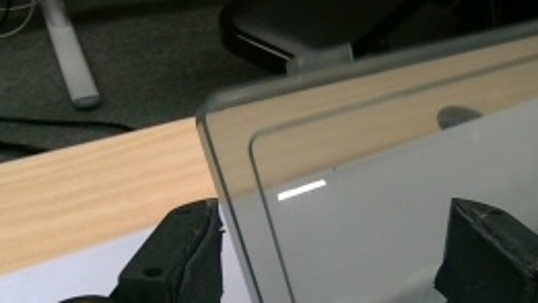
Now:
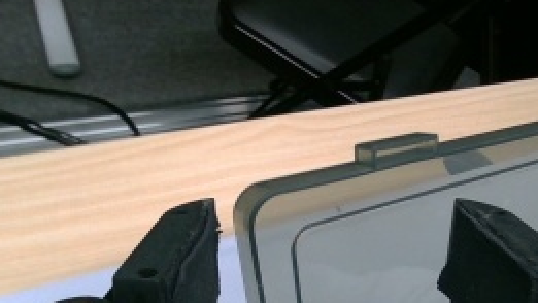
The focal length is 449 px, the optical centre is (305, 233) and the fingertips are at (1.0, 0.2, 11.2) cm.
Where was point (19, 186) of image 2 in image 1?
[45, 179]
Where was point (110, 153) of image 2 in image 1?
[121, 145]
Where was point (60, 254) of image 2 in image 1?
[86, 232]
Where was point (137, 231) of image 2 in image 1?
[153, 207]
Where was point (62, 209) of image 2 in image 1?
[85, 194]
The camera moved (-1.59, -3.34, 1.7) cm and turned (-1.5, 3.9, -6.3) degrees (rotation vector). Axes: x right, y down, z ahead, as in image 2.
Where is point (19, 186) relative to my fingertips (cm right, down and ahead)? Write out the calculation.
In image 1: (45, 179)
Lens distortion: small
With the camera's turn undone = (45, 179) rotated by (1.5, -3.9, 6.3) degrees = (10, 133)
Disparity in y = 133 - 186 = -53 px
Pixels from centre = 133 - 233 = -100 px
Depth = (focal length * move down - pixels from centre * move ahead) / disparity = (449 * (-3.34) - (-100) * 1.7) / (-53) = (-1499.66 - (-170)) / (-53) = -1329.66 / (-53) = 25.1 cm
Right of the camera = (x - centre x) * depth / focal length = (19 - 305) * 25.1 / 449 = -16.0 cm
Down from the camera = (y - centre y) * depth / focal length = (186 - 233) * 25.1 / 449 = -2.6 cm
From the fingertips = (right, down, depth) - fingertips = (-16.0, -2.6, 25.1) - (1.0, 0.2, 11.2) = (-17.0, -2.8, 13.9) cm
Between the fingers? no
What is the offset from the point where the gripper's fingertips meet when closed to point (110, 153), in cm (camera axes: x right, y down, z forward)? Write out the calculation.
In image 1: (121, 145)
Lens distortion: small
With the camera's turn undone = (121, 145) rotated by (1.5, -3.9, 6.3) degrees = (95, 108)
Disparity in y = 108 - 153 = -45 px
Pixels from centre = 108 - 233 = -125 px
Depth = (focal length * move down - pixels from centre * move ahead) / disparity = (449 * (-3.34) - (-125) * 1.7) / (-45) = (-1499.66 - (-212.5)) / (-45) = -1287.16 / (-45) = 28.6 cm
Right of the camera = (x - centre x) * depth / focal length = (110 - 305) * 28.6 / 449 = -12.4 cm
Down from the camera = (y - centre y) * depth / focal length = (153 - 233) * 28.6 / 449 = -5.1 cm
From the fingertips = (right, down, depth) - fingertips = (-12.4, -5.1, 28.6) - (1.0, 0.2, 11.2) = (-13.4, -5.3, 17.4) cm
Between the fingers? no
